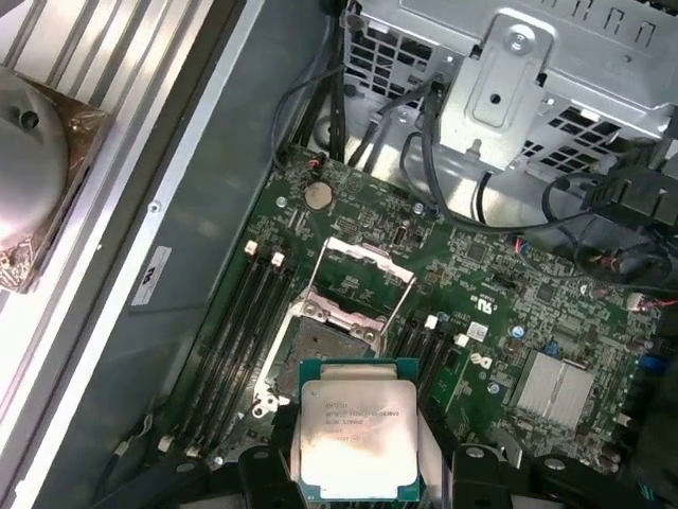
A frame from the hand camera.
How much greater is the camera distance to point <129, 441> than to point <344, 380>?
0.109m
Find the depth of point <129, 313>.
0.194m
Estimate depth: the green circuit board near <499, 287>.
0.307m
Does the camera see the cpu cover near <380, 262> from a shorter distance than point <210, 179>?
no
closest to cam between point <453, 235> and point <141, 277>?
point <141, 277>
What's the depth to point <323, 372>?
0.158m
